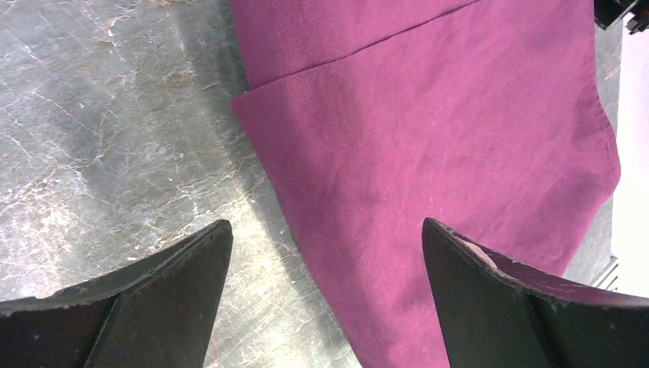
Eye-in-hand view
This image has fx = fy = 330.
Can you confirm the jaws are lined up with the cloth located at (420, 113) to within 3 centimeters?
[a] Yes
[b] No
[b] No

In the approach direction, what's the distance between the fingertips and the cloth located at (420, 113)?
[a] 34.1 centimeters
[b] 17.3 centimeters
[c] 8.8 centimeters
[c] 8.8 centimeters

